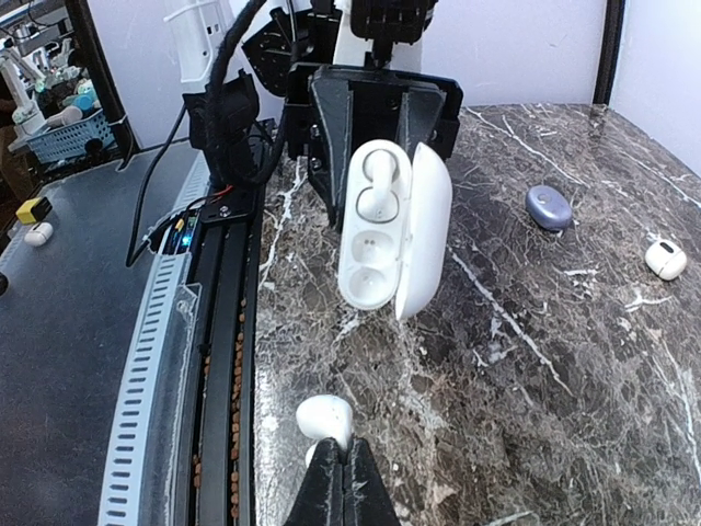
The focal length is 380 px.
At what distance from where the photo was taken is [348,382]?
0.275 m

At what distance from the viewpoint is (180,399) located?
0.270m

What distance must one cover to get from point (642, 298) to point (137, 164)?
769 mm

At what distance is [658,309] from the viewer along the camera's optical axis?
0.272m

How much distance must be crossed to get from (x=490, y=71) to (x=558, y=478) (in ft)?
2.259

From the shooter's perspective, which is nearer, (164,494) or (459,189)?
(164,494)

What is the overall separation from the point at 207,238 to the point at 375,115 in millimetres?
289

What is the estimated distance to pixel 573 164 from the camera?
45.7 centimetres

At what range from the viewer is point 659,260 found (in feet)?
0.954

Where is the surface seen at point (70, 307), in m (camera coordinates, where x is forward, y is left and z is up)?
(0.359, 0.315, -0.051)

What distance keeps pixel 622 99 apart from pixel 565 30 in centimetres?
19.6

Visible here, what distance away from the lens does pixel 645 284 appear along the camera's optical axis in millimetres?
296

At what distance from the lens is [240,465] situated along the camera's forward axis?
235 millimetres

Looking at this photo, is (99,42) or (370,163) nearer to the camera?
(370,163)

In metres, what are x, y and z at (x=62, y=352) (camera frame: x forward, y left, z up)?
(0.314, 0.292, -0.093)

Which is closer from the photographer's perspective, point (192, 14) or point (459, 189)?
point (192, 14)

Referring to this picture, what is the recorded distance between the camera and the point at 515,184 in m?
0.432

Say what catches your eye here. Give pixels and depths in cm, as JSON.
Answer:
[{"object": "tiny earbud", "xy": [324, 419], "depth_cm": 9.6}, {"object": "stiff open case", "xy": [383, 225], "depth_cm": 14.1}]
